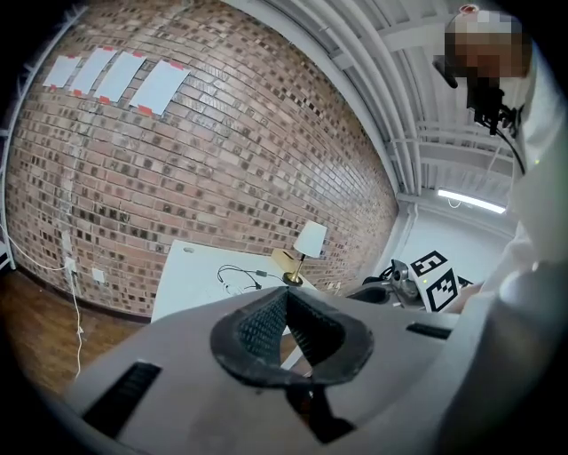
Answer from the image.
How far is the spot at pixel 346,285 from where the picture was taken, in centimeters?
219.7 cm.
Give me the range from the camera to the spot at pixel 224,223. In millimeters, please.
764 mm.
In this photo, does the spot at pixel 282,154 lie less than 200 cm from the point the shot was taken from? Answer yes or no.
Yes.
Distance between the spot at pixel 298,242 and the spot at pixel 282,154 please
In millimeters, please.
580 mm.
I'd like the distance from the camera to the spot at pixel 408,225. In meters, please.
2.576 m.
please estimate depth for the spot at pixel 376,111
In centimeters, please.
136.6 cm.
